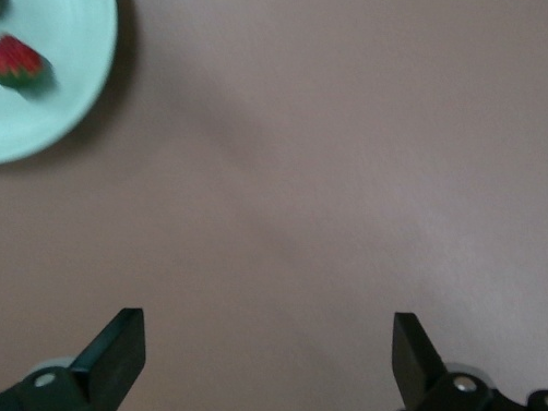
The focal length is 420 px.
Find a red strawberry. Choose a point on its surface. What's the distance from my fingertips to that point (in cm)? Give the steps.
Where the fingertips would meet: at (269, 335), depth ≈ 16.4 cm
Red strawberry: at (14, 64), depth ≈ 27.1 cm
Ahead = object depth − fingertip depth = 27.1 − 16.4 = 10.7 cm
Right of the fingertips ≈ -17.2 cm
Down from the fingertips ≈ -13.4 cm
Distance = √(ahead² + right² + down²) = √(10.7² + (-17.2)² + (-13.4)²) = 24.3 cm
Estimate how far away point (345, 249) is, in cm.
32.6
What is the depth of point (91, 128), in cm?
30.6
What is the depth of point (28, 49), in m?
0.28
